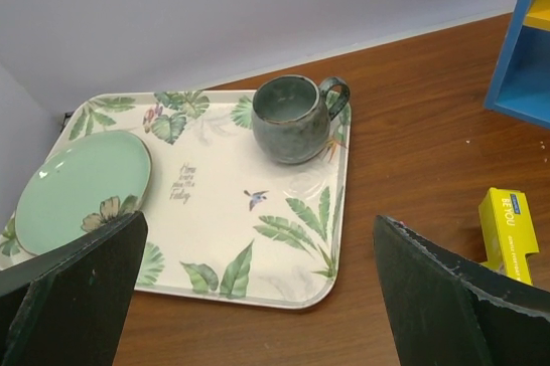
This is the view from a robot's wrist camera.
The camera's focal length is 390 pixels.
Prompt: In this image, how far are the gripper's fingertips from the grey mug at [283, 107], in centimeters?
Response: about 35.3 cm

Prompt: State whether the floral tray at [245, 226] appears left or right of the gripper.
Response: left

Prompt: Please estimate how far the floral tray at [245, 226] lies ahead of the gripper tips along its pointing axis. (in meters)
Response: about 0.173 m

